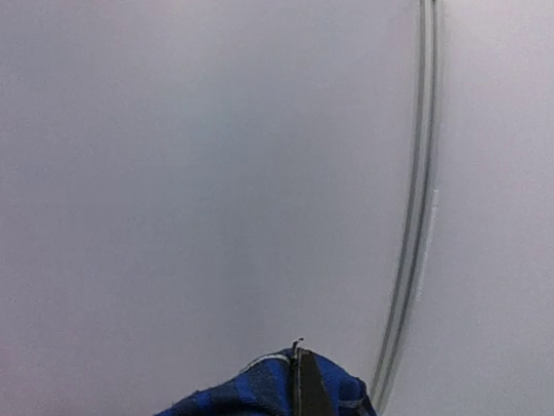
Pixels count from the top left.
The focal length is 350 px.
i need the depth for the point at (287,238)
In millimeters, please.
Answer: 518 millimeters
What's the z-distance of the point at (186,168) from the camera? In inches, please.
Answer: 18.6 inches
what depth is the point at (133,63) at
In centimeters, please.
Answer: 42.9 centimeters
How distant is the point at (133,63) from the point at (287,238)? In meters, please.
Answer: 0.334 meters
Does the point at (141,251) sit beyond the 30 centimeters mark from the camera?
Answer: yep
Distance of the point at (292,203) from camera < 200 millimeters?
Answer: nope
